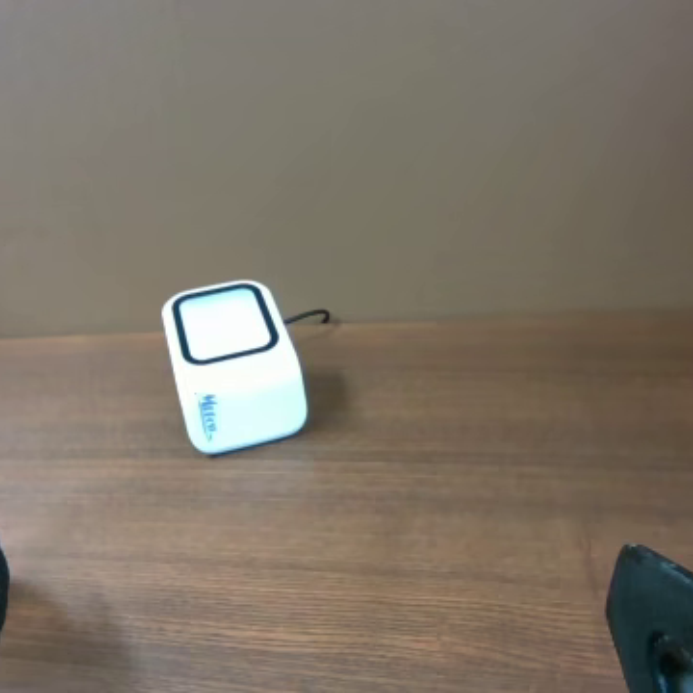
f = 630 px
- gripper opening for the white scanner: 0.086m
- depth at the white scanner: 0.462m
